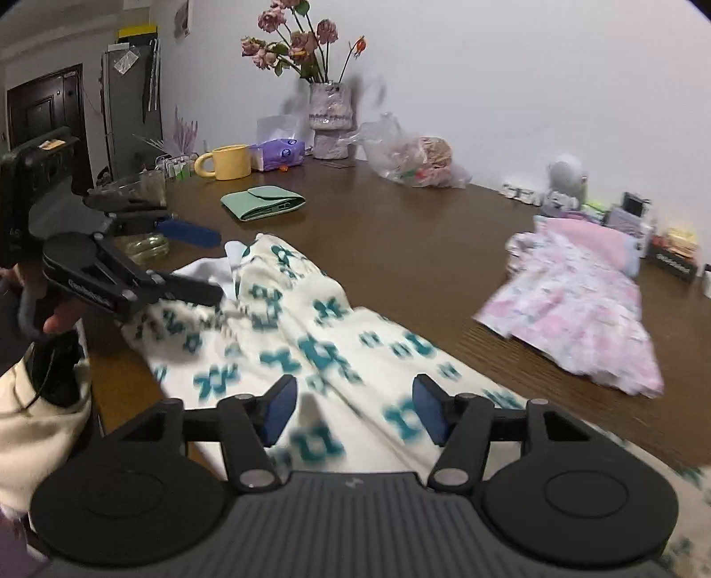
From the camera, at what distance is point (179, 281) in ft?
0.655

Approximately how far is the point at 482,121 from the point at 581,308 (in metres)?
0.570

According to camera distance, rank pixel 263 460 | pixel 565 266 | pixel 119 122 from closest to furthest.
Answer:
1. pixel 263 460
2. pixel 565 266
3. pixel 119 122

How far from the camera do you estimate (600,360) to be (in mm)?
197

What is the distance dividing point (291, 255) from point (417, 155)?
0.442 meters

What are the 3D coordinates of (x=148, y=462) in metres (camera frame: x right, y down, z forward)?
(-0.044, 0.033, 0.053)

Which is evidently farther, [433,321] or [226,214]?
[226,214]

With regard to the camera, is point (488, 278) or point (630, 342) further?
point (488, 278)

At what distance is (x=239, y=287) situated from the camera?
0.818 feet

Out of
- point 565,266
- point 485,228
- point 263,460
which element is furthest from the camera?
point 485,228

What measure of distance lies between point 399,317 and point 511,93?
60.0 centimetres

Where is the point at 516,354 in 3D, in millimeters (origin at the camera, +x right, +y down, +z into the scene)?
(121, 39, 234)

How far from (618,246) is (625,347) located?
0.631 ft

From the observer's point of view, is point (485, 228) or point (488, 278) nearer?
point (488, 278)

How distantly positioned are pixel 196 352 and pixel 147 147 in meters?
2.585

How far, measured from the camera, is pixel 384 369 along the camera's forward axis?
0.643ft

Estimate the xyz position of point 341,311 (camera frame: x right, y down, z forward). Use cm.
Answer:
(-1.5, 0.6, 25.1)

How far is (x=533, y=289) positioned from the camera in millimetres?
263

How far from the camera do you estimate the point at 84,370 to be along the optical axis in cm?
19.8

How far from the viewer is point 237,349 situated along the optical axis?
216 millimetres

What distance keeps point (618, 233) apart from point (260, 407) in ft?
1.449

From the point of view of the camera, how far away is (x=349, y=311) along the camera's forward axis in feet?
0.840

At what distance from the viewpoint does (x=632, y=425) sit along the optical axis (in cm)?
16.5
